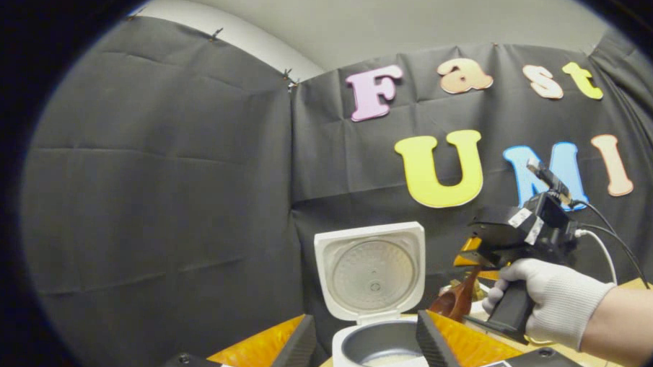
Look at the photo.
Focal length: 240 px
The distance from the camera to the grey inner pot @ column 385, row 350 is 43.1cm.
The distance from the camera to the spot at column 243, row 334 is 68.6cm.
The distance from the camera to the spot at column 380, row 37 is 206.3cm.
